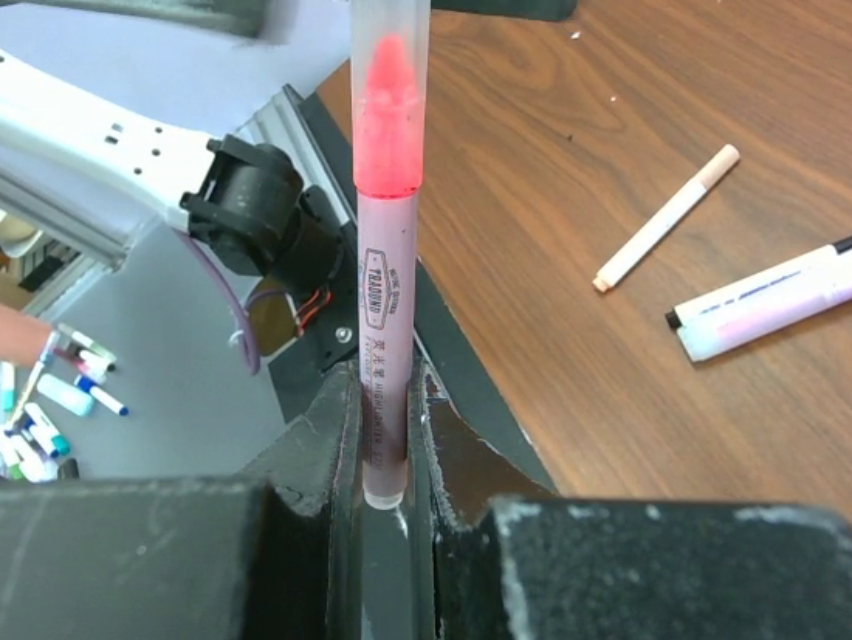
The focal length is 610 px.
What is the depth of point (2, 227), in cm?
101.8
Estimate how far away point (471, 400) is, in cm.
42.2
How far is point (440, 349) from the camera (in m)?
0.454
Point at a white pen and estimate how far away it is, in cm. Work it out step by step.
Location: (824, 285)
Endpoints: (774, 285), (791, 324)
Size in the image = sqrt((791 - 774)^2 + (324 - 285)^2) = 43 px
Actual size ≈ 2.2 cm
Depth = focal length * actual size / size in the image = 610 * 2.2 / 43 = 31.2 cm
